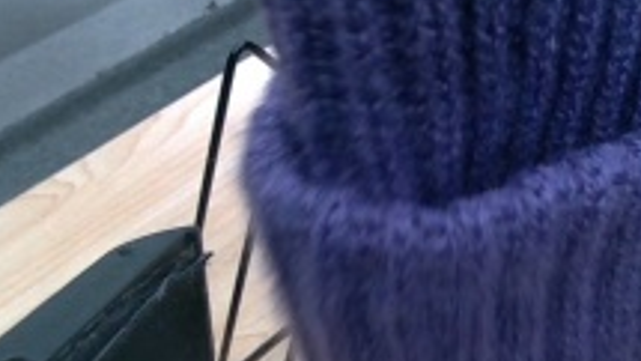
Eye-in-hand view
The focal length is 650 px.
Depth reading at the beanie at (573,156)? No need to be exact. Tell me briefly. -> The beanie at (573,156) is at a depth of 85 millimeters.
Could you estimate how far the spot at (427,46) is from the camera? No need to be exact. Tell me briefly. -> The distance from the camera to the spot at (427,46) is 78 millimeters.
